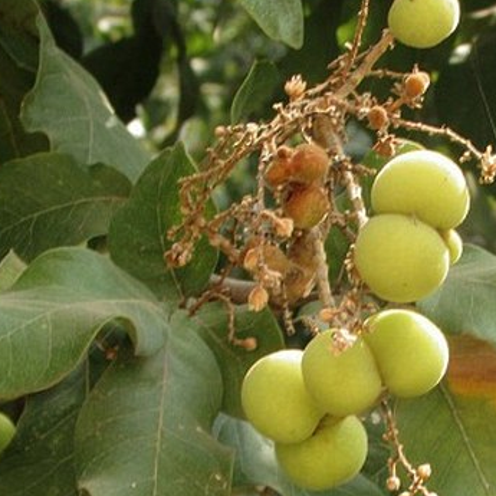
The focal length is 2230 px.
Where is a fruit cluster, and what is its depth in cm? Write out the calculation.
Position in the image: (340, 391)
Edges: (271, 439), (434, 325)
Size in pixels = √((434 - 271)² + (439 - 325)²) = 199 px
Actual size ≈ 4.6 cm
Distance = focal length · actual size / size in pixels = 2230 · 4.6 / 199 = 51.5 cm
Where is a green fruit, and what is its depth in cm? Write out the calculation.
Position in the image: (423, 189)
Edges: (375, 180), (467, 199)
Size in pixels = √((467 - 375)² + (199 - 180)²) = 94 px
Actual size ≈ 2.2 cm
Distance = focal length · actual size / size in pixels = 2230 · 2.2 / 94 = 52.2 cm
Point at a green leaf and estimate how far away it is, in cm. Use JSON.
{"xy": [158, 459], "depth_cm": 54.5}
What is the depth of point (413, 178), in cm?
51.7
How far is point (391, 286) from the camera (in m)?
0.514
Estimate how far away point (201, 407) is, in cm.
56.5
